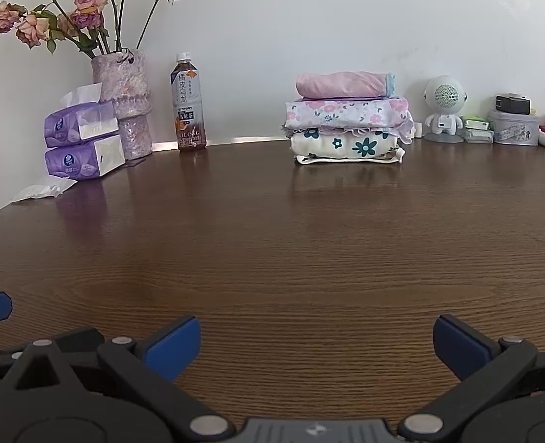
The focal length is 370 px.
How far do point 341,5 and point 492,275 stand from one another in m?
0.65

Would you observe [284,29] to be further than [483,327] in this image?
Yes

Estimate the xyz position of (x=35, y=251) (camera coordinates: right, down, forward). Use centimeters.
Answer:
(-27.6, 3.2, 35.8)

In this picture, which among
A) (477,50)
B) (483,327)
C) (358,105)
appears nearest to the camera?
(483,327)

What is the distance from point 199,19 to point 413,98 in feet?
1.63

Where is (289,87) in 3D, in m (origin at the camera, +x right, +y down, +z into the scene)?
(0.031, -0.282, 0.739)

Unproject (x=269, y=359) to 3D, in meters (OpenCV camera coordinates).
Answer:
(-0.003, 0.073, 0.185)

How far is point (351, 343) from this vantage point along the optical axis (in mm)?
188

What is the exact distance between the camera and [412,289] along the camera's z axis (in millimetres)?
227

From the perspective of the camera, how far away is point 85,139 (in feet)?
1.96

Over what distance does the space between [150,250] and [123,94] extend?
20.10 inches

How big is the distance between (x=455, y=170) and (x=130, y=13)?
78.6 centimetres

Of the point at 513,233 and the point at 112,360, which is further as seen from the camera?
the point at 513,233

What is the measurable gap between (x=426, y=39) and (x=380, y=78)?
275 millimetres

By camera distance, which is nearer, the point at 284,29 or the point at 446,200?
the point at 446,200

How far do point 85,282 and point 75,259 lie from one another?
58 millimetres

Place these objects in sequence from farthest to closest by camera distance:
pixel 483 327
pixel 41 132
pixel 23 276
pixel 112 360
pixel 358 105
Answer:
pixel 41 132
pixel 358 105
pixel 23 276
pixel 483 327
pixel 112 360

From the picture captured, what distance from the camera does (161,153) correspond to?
30.49 inches

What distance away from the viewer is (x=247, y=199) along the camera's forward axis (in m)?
0.42

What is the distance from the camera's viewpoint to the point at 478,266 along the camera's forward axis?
237 mm

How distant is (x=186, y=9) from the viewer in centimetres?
70.9

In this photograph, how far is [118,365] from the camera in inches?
2.93

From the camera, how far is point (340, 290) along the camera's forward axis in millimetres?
238
